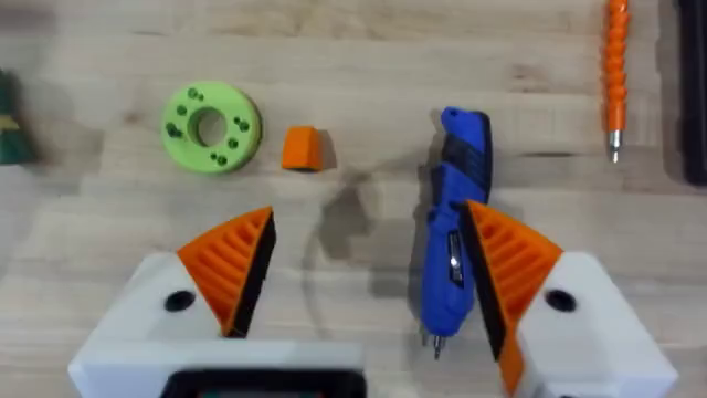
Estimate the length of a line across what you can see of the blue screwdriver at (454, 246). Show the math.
Physical size ≈ 19.5 cm
Edges: (447, 336), (466, 110)
Size in the image = √((466 − 447)² + (336 − 110)²) = 227 px
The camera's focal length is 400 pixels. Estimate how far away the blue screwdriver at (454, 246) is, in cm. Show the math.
Depth = focal length × physical size ÷ size in the image = 400 × 19.5 ÷ 227 = 34.4 cm
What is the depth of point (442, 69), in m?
0.385
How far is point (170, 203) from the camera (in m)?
0.397
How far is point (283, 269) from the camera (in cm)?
39.3
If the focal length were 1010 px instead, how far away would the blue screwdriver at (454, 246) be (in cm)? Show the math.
Depth = focal length × physical size ÷ size in the image = 1010 × 19.5 ÷ 227 = 86.8 cm
